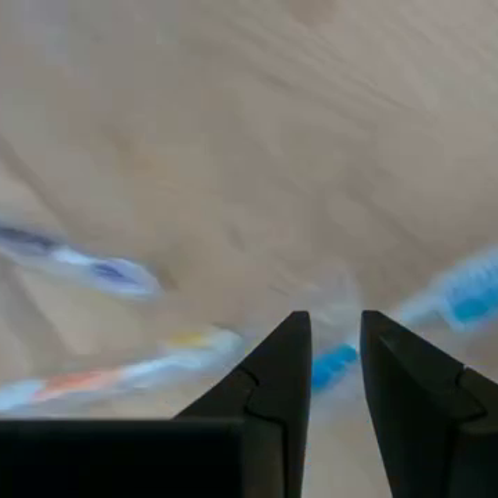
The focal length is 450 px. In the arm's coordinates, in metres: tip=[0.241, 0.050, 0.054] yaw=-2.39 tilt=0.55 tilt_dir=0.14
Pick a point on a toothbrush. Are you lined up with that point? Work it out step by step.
Toothbrush: pixel (472, 295)
Where the gripper would land: (393, 295)
Error right in the image ~ 0.027 m
Error up in the image ~ 0.002 m
Image right, in the arm's axes = (cos(yaw), sin(yaw)) = (cos(-2.39), sin(-2.39)) = (-0.731, -0.683)
Image up, in the arm's axes = (-sin(yaw), cos(yaw)) = (0.683, -0.731)
Move = error right * image right + error up * image up = 0.027 * (-0.731, -0.683) + 0.002 * (0.683, -0.731) = (-0.018, -0.020) m
Target = tip + move = (0.241, 0.050) + (-0.018, -0.020) = (0.223, 0.030) m
Distance to move = sqrt((-0.018)**2 + (-0.020)**2) = 0.027 m
Lined up (within 0.02 m)? 0.027 >= 0.02, so no
